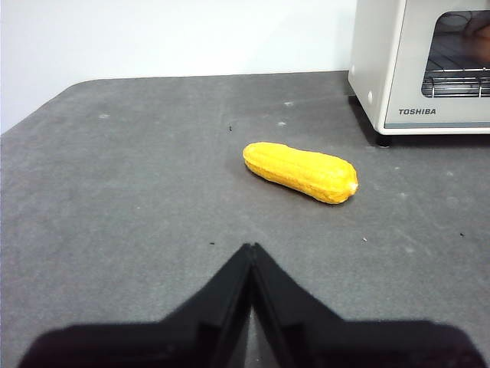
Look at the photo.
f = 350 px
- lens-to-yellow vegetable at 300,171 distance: 34.3 centimeters
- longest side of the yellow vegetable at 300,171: 12.9 centimeters
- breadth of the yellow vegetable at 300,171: 4.0 centimeters
